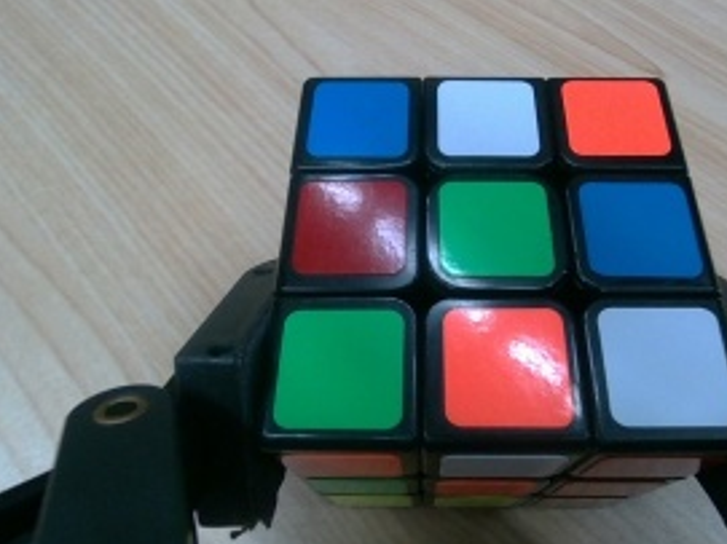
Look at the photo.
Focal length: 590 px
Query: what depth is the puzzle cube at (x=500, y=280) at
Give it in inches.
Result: 2.8
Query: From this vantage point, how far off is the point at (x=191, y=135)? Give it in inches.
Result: 6.4
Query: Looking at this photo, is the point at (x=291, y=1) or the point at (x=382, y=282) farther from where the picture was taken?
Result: point at (x=291, y=1)
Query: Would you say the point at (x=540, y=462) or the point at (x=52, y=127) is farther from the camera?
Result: point at (x=52, y=127)
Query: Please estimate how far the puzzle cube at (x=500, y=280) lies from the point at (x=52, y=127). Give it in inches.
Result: 5.7
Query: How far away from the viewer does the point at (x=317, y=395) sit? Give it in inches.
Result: 2.7
